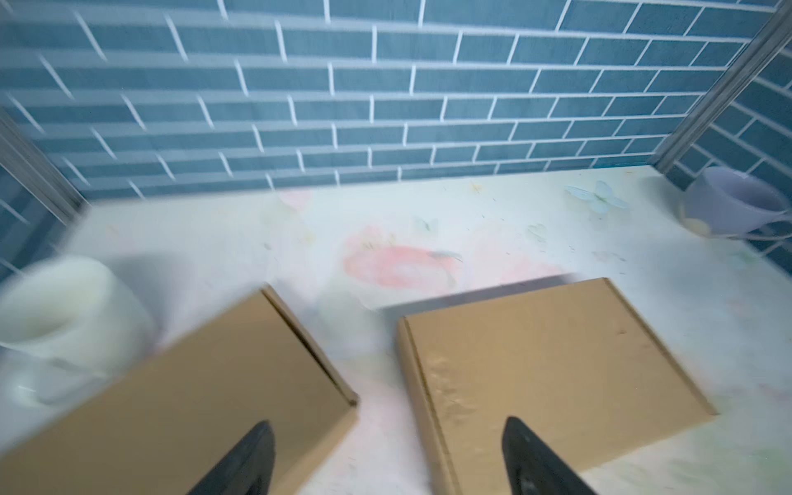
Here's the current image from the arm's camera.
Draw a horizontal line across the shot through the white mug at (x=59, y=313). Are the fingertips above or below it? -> Below.
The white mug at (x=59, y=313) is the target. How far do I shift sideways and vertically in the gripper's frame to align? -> Left by 0.313 m / down by 0.066 m.
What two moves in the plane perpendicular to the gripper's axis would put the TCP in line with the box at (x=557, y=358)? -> Right by 0.184 m / down by 0.120 m.
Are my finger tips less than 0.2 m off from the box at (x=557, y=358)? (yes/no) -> No.
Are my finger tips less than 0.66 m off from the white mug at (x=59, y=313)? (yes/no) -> Yes.
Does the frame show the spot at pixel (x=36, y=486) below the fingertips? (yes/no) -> Yes.
